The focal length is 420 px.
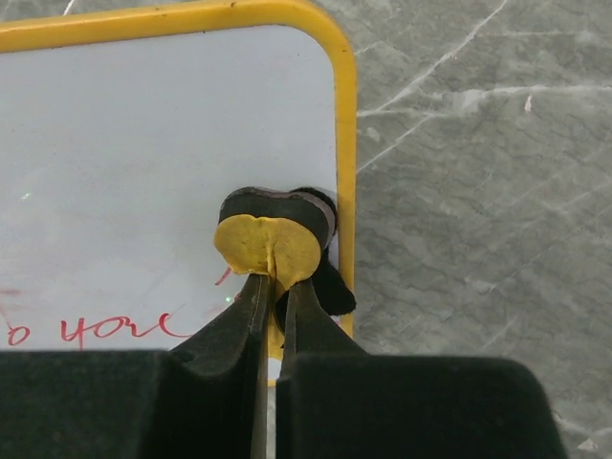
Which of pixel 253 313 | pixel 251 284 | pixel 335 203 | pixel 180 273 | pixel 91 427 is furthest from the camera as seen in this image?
pixel 180 273

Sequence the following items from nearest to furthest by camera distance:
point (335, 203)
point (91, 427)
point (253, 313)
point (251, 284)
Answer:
point (91, 427), point (253, 313), point (251, 284), point (335, 203)

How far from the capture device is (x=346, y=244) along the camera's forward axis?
154mm

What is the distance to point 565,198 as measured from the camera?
22.8cm

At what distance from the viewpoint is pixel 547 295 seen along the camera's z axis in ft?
0.763

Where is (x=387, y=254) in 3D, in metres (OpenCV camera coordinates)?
(0.047, 0.015, 0.241)

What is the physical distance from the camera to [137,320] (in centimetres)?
18.9

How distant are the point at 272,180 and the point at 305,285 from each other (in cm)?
3.7

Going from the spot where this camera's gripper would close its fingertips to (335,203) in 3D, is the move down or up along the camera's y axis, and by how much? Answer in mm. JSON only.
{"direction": "up", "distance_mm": 27}

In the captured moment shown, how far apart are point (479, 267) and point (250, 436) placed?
204mm

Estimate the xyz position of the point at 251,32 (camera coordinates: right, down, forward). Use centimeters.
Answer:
(-1.5, -5.4, 11.3)

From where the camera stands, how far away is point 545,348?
0.770ft

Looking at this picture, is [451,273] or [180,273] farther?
[451,273]

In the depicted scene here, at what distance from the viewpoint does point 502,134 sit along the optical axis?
229 mm

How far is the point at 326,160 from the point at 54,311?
14.7 centimetres

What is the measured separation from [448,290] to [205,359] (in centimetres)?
19.5

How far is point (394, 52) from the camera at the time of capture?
0.232 m

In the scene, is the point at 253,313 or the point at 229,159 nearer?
the point at 253,313

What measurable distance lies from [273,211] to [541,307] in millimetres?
185

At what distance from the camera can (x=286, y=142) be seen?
12.9 cm

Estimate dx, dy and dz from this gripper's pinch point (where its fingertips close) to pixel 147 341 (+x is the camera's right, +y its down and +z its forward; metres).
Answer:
(-0.068, 0.036, 0.049)

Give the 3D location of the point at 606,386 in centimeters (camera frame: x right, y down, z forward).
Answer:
(16.8, 8.8, 23.3)

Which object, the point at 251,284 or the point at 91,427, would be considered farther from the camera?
the point at 251,284

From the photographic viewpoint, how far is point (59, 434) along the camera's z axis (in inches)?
1.15

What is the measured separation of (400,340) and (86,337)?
0.168 meters

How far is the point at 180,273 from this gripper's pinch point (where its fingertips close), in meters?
0.049

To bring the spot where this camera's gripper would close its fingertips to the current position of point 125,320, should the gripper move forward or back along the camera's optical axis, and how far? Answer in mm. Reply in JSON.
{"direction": "forward", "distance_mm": 40}
